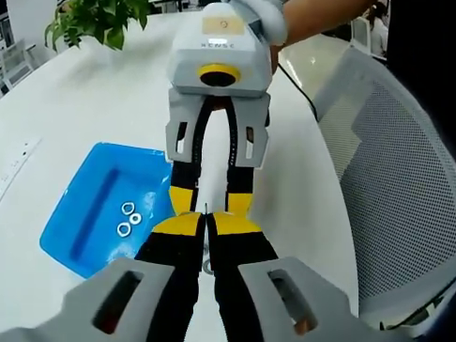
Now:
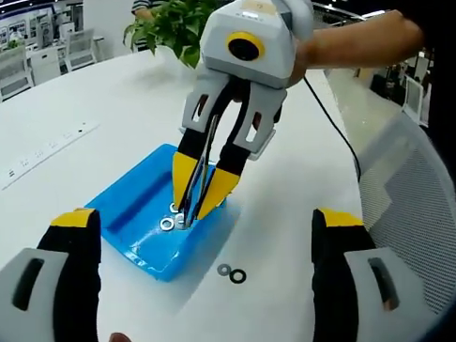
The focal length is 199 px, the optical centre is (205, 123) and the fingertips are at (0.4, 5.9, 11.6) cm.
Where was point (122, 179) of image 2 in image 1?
[66, 196]
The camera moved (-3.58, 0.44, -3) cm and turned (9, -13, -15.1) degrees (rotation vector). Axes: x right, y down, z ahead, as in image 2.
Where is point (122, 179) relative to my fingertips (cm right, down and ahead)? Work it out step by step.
Match in image 1: (66, 196)
Lens distortion: too large to triangulate
Depth ≈ 22.8 cm
Right of the camera ≈ -10.4 cm
Down from the camera ≈ 7.1 cm
From the fingertips = (right, down, depth) - fingertips = (-10.4, 7.1, 22.8) - (0.4, 5.9, 11.6) = (-10.8, 1.2, 11.2) cm
Would closing now pinch that exact spot? no
